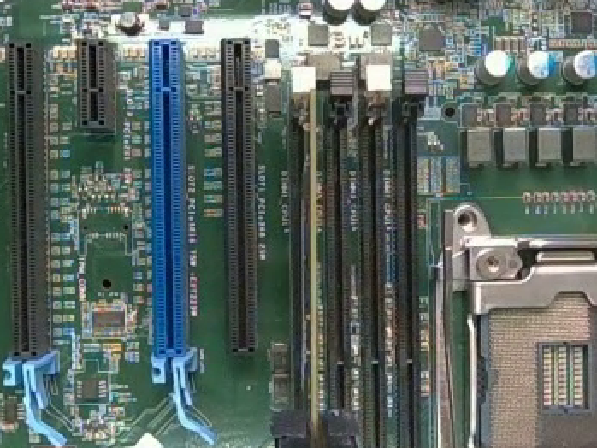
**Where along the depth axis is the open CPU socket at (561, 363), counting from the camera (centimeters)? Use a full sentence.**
From where the picture was taken, the open CPU socket at (561, 363) is about 20.3 centimeters away.

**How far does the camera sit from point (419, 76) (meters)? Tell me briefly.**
From the lens, point (419, 76) is about 0.182 meters away.

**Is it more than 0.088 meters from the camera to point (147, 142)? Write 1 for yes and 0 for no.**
1

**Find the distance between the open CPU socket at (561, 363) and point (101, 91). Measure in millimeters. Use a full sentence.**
Measured point to point, the open CPU socket at (561, 363) and point (101, 91) are 157 millimeters apart.

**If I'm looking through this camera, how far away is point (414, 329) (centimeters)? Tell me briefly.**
The camera is separated from point (414, 329) by 20.1 centimeters.

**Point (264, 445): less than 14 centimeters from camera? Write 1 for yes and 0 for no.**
0

